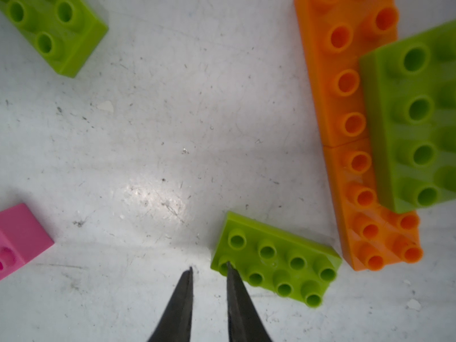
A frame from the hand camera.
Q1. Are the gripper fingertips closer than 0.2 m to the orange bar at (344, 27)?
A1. Yep

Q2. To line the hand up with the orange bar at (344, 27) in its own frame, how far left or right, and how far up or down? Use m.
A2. Right: 0.051 m, up: 0.101 m

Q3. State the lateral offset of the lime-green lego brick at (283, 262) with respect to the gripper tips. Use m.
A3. Right: 0.037 m

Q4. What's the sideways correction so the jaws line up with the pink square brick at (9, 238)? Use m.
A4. Left: 0.114 m

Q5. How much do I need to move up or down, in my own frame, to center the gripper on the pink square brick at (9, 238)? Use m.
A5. Up: 0.009 m

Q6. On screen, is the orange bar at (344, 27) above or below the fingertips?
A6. Above

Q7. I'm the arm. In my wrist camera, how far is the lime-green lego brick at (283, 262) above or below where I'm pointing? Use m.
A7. Up: 0.002 m

